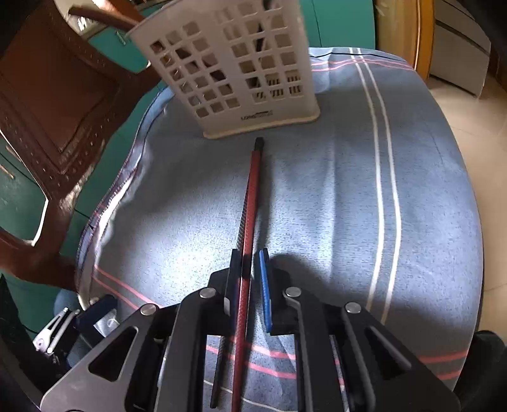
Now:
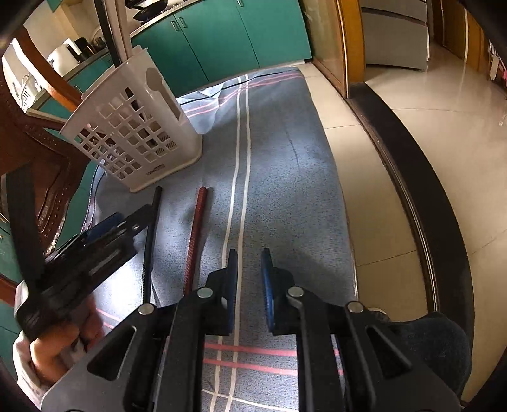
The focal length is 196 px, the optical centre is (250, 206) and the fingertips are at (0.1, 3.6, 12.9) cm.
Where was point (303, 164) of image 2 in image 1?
[448, 165]
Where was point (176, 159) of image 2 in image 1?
[292, 110]
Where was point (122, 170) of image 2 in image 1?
[208, 105]
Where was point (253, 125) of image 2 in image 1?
[386, 102]
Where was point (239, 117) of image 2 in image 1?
[367, 88]
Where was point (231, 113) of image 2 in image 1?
[353, 81]
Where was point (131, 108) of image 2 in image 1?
[266, 23]
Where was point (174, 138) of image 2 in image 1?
[303, 82]
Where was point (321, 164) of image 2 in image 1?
[462, 172]
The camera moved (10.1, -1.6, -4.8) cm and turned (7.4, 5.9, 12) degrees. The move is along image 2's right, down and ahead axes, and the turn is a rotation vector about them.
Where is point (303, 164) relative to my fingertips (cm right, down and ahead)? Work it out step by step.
Same point in image 1: (448, 165)
Lens distortion: too large to triangulate
Depth ≈ 16.9 cm
Right of the camera ≈ 4.8 cm
Down from the camera ≈ -3.8 cm
From the fingertips = (right, down, depth) - fingertips = (4.8, -3.8, 16.9) - (0.1, 3.6, 12.9) = (4.7, -7.4, 4.0) cm
Would the fingertips close on that exact spot? no
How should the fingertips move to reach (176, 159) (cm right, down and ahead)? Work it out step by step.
Same point in image 1: (292, 110)
Lens distortion: too large to triangulate
Depth ≈ 23.6 cm
Right of the camera ≈ -9.6 cm
Down from the camera ≈ -6.1 cm
From the fingertips = (right, down, depth) - fingertips = (-9.6, -6.1, 23.6) - (0.1, 3.6, 12.9) = (-9.7, -9.7, 10.7) cm
Would the fingertips close on that exact spot? no
